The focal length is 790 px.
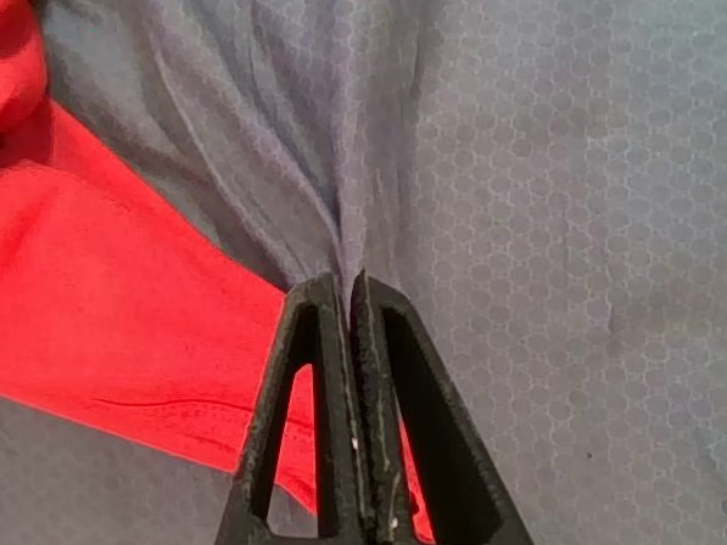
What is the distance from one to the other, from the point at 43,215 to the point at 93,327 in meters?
0.05

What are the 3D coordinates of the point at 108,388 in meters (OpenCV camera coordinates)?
(-0.092, 0.042, 0.272)

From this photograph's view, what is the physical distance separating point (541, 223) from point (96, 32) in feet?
0.65

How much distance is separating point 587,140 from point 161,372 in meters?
0.17

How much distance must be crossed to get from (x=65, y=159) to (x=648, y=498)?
0.829 feet

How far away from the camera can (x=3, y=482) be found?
306 mm

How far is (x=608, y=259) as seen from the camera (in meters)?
0.28

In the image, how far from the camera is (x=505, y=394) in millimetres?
280

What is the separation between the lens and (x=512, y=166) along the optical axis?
0.956ft

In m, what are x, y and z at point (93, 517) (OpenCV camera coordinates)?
(-0.108, 0.098, 0.298)

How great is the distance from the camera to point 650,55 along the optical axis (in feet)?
0.95

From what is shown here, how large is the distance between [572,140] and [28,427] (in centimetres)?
23.9

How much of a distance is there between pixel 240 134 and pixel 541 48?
4.49 inches

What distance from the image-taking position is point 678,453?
0.27 m

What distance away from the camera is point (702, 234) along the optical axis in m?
0.28

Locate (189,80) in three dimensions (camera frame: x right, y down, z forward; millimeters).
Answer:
(-68, -74, 304)

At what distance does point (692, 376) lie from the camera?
272 mm

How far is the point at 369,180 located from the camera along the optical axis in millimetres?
286
